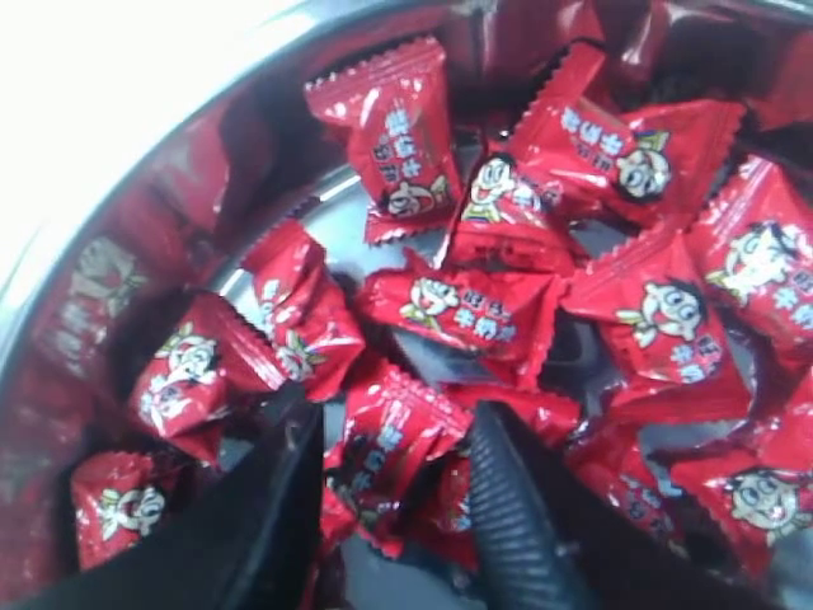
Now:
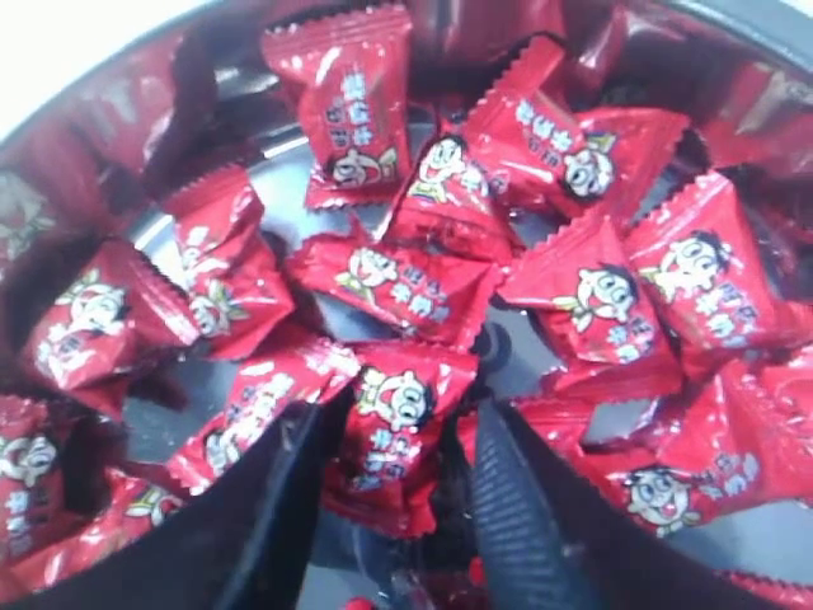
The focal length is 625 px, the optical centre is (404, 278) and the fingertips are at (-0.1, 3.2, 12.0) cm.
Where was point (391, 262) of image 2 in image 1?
[451, 288]
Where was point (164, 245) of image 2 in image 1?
[245, 292]
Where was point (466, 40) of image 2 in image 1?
[504, 57]
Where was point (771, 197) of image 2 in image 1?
out of view
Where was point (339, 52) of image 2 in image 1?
[379, 92]
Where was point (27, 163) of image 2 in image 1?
[116, 227]
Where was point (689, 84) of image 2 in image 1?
[740, 66]
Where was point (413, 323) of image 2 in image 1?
[481, 346]
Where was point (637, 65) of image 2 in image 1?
[683, 54]
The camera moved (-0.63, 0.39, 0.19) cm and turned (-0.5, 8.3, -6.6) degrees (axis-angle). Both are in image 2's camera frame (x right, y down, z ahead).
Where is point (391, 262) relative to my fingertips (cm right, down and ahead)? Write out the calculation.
Match in image 1: (451, 288)
Lens distortion: small
With the camera's turn undone = (451, 288) rotated by (0.5, -8.3, 6.6) degrees = (359, 283)
Parallax in x = 359 - 391 = -32 px
Pixels from centre = 359 - 404 = -45 px
Depth = (focal length × move right - pixels from centre × move ahead) / parallax = (625 × (-0.63) - (-45) × 0.19) / (-32) = (-393.75 - (-8.55)) / (-32) = -385.2 / (-32) = 12.0 cm
Right of the camera = (x - centre x) × depth / focal length = (391 - 404) × 12.0 / 625 = -0.2 cm
Down from the camera = (y - centre y) × depth / focal length = (262 - 278) × 12.0 / 625 = -0.3 cm
Offset = (right, down, depth) - fingertips = (-0.2, -0.3, 12.0) - (-0.1, 3.2, 12.0) = (-0.1, -3.5, 0.0) cm
Between the fingers? no
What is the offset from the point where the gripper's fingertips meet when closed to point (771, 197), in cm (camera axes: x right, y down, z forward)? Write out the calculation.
Match in image 1: out of view, so can't triangulate
Depth by eye ≈ 12.7 cm
Right of the camera = (x - centre x) × depth / focal length = (771 - 404) × 12.7 / 625 = 7.5 cm
Down from the camera = (y - centre y) × depth / focal length = (197 - 278) × 12.7 / 625 = -1.6 cm
Offset = (right, down, depth) - fingertips = (7.5, -1.6, 12.7) - (-0.1, 3.2, 12.0) = (7.6, -4.8, 0.7) cm
Between the fingers? no
